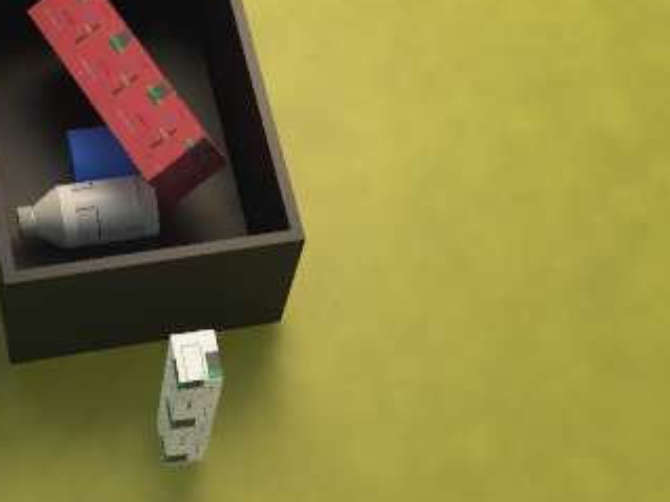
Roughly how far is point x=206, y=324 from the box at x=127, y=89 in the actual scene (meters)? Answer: 0.23 m.
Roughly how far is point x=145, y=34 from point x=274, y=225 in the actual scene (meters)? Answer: 0.32 m.
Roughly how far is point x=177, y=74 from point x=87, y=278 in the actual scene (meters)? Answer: 0.36 m.
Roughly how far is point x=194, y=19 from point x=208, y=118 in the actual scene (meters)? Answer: 0.12 m.
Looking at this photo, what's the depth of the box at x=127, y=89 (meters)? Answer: 1.43 m.
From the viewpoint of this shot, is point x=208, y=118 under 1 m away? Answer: No.
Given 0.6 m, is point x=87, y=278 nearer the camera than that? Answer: No.
